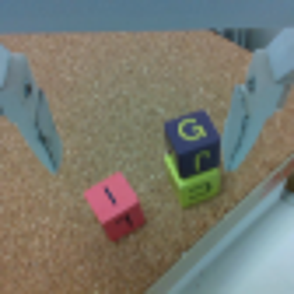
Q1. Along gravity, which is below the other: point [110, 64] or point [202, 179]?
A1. Point [110, 64]

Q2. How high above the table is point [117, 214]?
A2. 0.037 meters

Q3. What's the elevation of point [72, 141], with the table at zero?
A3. 0.000 meters

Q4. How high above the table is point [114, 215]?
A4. 0.037 meters

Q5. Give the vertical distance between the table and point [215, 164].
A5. 0.041 meters

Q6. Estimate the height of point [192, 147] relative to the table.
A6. 0.070 meters

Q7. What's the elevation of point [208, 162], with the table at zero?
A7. 0.047 meters

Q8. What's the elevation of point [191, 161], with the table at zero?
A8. 0.056 meters

